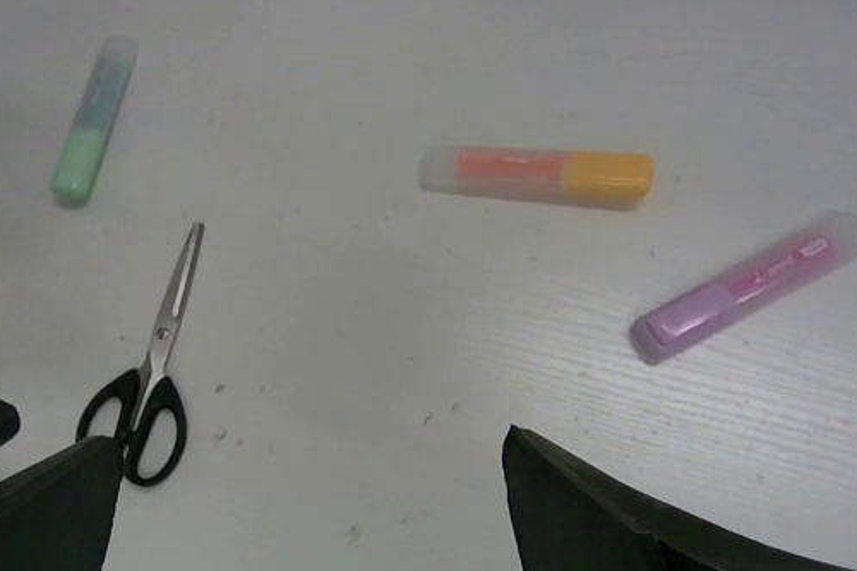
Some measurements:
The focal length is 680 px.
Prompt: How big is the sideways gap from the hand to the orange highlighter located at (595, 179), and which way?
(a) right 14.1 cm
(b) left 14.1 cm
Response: a

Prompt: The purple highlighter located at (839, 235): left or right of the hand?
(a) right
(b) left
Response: a

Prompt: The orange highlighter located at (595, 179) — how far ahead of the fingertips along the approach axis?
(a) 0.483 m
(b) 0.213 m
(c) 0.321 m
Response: b

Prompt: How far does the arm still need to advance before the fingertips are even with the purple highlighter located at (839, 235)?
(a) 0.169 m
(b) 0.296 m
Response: a

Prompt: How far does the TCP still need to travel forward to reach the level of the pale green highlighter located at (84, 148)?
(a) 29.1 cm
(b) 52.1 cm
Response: a

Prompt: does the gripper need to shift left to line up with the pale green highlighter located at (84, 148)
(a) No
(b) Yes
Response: b

